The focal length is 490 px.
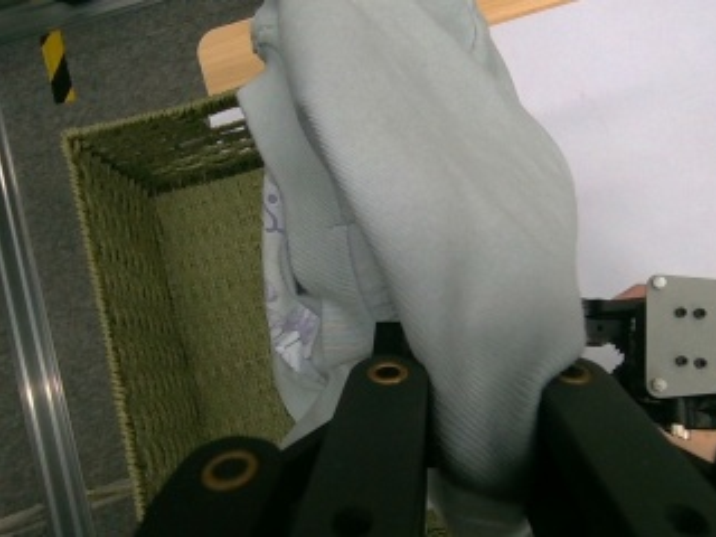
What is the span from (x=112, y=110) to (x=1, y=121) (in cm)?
27.9

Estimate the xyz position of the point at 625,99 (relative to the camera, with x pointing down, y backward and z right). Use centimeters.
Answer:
(-16.3, -44.4, 25.7)

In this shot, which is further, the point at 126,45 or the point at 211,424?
the point at 126,45

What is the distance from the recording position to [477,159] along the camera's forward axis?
0.091 m

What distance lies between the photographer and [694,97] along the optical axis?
17.22 inches

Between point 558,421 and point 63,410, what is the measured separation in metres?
1.328

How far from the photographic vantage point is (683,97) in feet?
1.439

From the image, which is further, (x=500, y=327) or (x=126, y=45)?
(x=126, y=45)

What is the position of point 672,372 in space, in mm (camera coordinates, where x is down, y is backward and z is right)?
(47, -207, 143)

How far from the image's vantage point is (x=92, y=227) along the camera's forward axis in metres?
0.360

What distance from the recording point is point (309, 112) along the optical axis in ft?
0.285

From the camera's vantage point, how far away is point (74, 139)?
371 mm

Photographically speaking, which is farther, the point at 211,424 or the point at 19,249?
the point at 19,249

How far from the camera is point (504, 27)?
46.5 cm

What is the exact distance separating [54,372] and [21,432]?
0.524 feet

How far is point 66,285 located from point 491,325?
1323mm

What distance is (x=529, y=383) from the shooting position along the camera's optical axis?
0.074m
